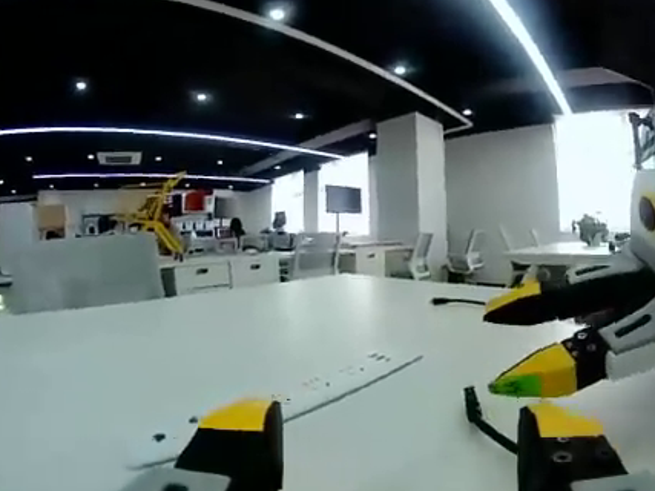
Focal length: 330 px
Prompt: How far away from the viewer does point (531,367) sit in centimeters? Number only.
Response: 14

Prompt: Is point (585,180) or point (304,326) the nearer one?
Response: point (304,326)

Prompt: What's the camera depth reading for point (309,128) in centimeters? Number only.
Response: 493

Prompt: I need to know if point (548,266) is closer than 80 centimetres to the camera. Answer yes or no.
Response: No.

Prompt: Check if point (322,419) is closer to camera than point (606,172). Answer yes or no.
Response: Yes.

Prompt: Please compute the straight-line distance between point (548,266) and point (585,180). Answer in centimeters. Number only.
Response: 264

